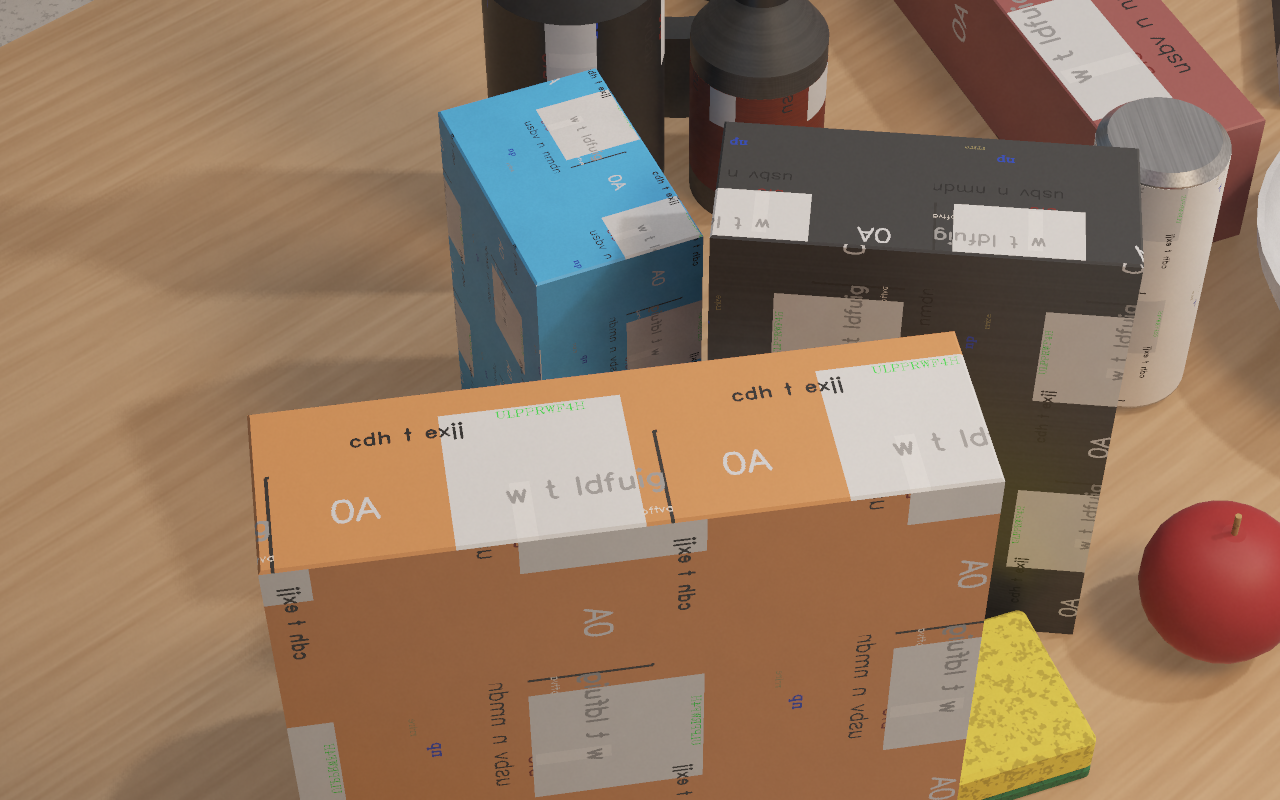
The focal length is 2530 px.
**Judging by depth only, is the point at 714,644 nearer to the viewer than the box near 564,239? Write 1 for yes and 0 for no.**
1

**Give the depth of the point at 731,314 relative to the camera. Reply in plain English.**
The point at 731,314 sits about 88.4 cm away.

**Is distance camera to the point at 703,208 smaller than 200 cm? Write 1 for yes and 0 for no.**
1

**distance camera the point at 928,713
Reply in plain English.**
Roughly 75.2 cm from the viewpoint.

